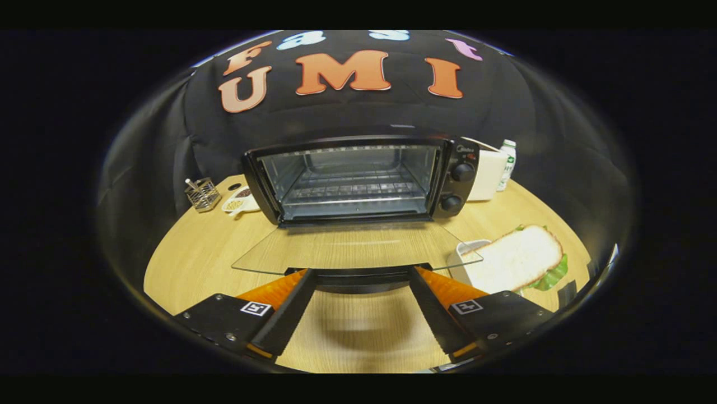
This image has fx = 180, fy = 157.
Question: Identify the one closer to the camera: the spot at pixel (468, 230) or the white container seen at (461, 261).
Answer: the white container seen at (461, 261)

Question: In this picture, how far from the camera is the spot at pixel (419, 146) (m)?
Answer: ~0.231 metres

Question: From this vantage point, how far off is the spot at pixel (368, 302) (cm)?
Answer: ~22.2 centimetres

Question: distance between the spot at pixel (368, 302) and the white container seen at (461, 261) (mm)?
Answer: ~144 millimetres

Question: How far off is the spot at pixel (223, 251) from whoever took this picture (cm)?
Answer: ~29.9 centimetres

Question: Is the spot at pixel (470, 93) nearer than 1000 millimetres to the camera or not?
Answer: yes

